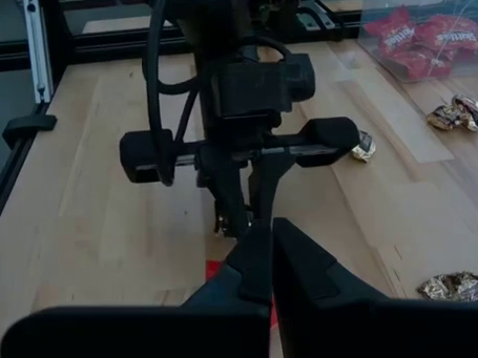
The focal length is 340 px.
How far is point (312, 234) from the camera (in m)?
0.300
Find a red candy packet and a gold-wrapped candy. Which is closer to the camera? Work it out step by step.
Red candy packet: at (392, 28), depth ≈ 46.5 cm
Gold-wrapped candy: at (365, 153), depth ≈ 35.5 cm
Compare the depths: 35.5 < 46.5
Answer: gold-wrapped candy
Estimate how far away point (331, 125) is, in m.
0.270
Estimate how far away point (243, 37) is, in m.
0.263
